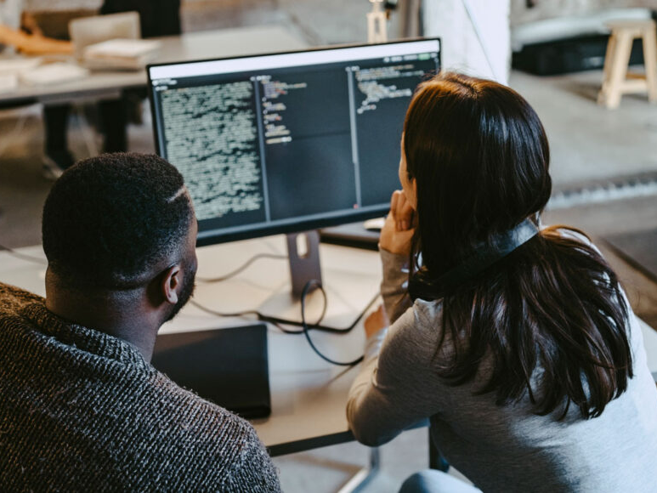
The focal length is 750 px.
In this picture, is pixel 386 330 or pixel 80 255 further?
pixel 386 330

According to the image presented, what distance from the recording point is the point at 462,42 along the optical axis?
259 centimetres

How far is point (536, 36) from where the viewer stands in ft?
20.8

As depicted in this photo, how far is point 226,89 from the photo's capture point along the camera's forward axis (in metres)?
1.34

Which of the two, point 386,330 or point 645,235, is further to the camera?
point 645,235

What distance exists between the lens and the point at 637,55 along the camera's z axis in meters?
5.99

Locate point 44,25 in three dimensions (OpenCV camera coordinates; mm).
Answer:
(-2158, -1683, 5626)

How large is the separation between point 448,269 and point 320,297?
1.88 ft

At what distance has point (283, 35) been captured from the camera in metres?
3.84

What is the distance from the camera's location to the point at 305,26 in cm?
680

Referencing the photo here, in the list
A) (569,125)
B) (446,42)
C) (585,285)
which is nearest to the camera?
(585,285)

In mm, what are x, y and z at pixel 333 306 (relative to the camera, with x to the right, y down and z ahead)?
(10, 121, 1510)

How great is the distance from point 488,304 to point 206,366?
0.54 meters

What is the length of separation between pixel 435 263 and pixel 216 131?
542 millimetres

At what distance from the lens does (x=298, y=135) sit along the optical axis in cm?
140

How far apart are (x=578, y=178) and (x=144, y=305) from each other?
11.7ft

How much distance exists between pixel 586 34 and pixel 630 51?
3.01 ft

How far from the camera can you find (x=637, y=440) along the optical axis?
1.02 metres

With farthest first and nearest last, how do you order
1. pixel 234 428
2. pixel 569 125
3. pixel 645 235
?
pixel 569 125, pixel 645 235, pixel 234 428

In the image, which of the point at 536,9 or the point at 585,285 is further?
the point at 536,9

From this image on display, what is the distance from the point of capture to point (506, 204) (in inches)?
37.1

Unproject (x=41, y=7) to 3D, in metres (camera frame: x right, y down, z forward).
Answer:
(-2.43, -2.03, 6.27)

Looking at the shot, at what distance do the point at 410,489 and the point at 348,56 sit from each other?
30.8 inches
